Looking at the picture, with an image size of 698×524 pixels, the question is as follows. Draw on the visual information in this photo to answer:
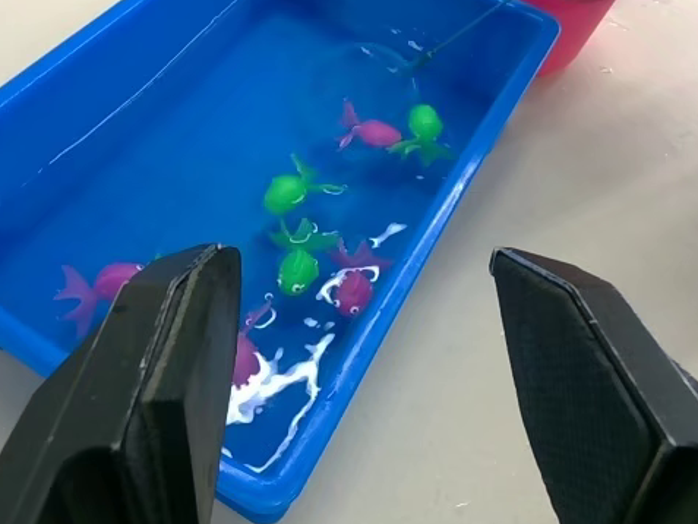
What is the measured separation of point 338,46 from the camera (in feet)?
1.183

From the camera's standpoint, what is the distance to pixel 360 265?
0.904ft

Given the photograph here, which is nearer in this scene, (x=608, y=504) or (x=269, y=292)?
(x=608, y=504)

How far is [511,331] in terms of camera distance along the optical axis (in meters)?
0.094

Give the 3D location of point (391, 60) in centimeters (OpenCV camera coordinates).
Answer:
(2.5, -12.7, 35.4)

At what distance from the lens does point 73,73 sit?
0.807 ft

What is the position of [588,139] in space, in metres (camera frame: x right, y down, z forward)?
(0.161, -0.082, 0.380)

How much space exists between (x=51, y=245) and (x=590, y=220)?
298mm

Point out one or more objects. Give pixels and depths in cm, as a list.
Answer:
- tub (106, 144): 28.1 cm

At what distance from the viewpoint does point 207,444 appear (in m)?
0.069

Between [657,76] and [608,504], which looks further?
[657,76]

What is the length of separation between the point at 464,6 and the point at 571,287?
0.282 m

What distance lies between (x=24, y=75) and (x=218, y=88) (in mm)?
113

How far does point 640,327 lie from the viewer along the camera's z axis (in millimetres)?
69

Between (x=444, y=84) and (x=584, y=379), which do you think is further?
(x=444, y=84)

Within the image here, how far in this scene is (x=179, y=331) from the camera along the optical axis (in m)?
0.066

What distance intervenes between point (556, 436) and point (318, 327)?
18.6 cm

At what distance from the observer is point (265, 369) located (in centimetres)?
24.5
